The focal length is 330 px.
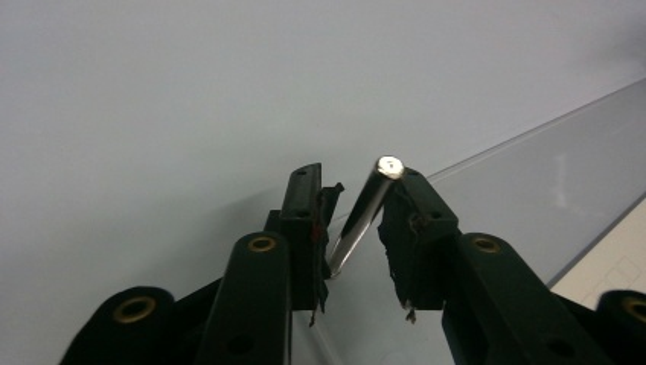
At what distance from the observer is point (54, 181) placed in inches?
4.86

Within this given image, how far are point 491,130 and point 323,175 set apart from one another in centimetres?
9.9

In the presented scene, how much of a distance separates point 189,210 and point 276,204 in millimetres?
33

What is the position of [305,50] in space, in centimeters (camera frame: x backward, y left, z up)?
(-18.4, 1.0, 7.3)

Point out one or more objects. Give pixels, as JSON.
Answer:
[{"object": "shiny metal standoff pin", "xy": [364, 213]}]

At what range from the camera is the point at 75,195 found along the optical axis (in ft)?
0.401

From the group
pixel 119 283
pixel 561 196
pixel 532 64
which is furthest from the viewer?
pixel 532 64

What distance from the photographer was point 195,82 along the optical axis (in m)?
0.159

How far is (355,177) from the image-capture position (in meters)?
0.147

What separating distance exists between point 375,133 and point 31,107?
15.0cm

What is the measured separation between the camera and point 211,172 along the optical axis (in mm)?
136

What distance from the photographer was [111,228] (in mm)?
118

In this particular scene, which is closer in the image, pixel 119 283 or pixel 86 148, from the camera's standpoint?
pixel 119 283

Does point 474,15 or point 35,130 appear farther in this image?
point 474,15

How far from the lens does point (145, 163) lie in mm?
133

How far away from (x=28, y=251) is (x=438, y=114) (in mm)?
183

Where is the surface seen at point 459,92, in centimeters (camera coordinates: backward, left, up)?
(-18.8, -7.8, 5.2)

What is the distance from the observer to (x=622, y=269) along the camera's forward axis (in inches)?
5.71
